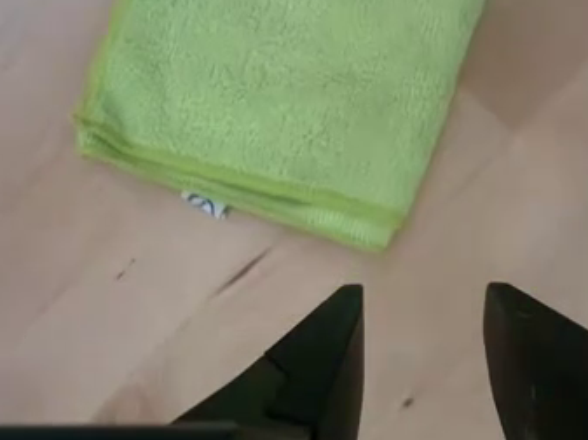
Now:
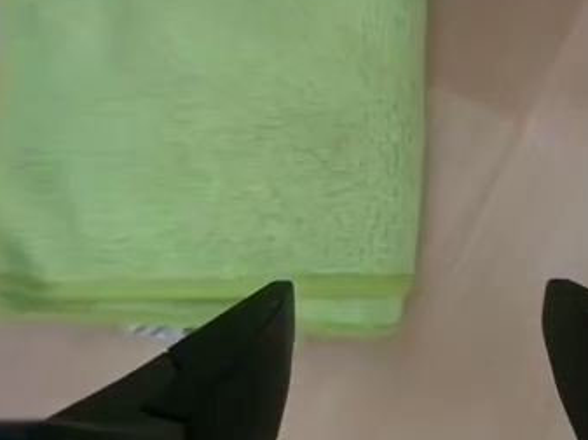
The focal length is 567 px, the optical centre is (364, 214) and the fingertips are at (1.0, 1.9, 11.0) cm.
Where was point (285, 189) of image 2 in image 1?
[333, 128]
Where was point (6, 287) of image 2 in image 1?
[99, 135]
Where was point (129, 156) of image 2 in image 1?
[221, 67]
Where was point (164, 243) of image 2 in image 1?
[230, 140]
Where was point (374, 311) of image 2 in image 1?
[372, 233]
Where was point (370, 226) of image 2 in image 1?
[388, 173]
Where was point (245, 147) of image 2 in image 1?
[311, 88]
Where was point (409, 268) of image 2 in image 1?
[405, 211]
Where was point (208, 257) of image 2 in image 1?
[262, 160]
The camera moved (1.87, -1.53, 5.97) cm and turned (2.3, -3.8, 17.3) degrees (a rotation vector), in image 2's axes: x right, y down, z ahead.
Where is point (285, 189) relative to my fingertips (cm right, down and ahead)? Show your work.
In image 1: (333, 128)
Lens distortion: small
Without the rotation = (333, 128) rotated by (-2.3, 3.8, -17.3) degrees = (350, 158)
Shift in x = 350 − 285 = 65 px
Pixels from centre = 350 − 364 = -14 px
Depth = (focal length × move right − pixels from centre × move ahead) ÷ shift = (567 × 1.87 − (-14) × 5.97) ÷ 65 = (1060.29 − (-83.58)) ÷ 65 = 1143.87 ÷ 65 = 17.6 cm
Right of the camera = (x − centre x) × depth ÷ focal length = (285 − 364) × 17.6 ÷ 567 = -2.5 cm
Down from the camera = (y − centre y) × depth ÷ focal length = (189 − 214) × 17.6 ÷ 567 = -0.8 cm
From the fingertips = (right, down, depth) − fingertips = (-2.5, -0.8, 17.6) − (1.0, 1.9, 11.0) = (-3.5, -2.7, 6.6) cm
If I closed now, would that point be between the fingertips? no
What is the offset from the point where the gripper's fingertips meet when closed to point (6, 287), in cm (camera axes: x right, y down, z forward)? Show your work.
In image 1: (99, 135)
Lens distortion: small
Without the rotation = (99, 135) rotated by (-2.3, 3.8, -17.3) degrees = (136, 234)
Shift in x = 136 − 6 = 130 px
Pixels from centre = 136 − 364 = -228 px
Depth = (focal length × move right − pixels from centre × move ahead) ÷ shift = (567 × 1.87 − (-228) × 5.97) ÷ 130 = (1060.29 − (-1361.16)) ÷ 130 = 2421.45 ÷ 130 = 18.6 cm
Right of the camera ≈ -11.9 cm
Down from the camera ≈ 2.4 cm
From the fingertips = (right, down, depth) − fingertips = (-11.9, 2.4, 18.6) − (1.0, 1.9, 11.0) = (-12.9, 0.5, 7.6) cm
If I closed now, would that point be between the fingertips? no
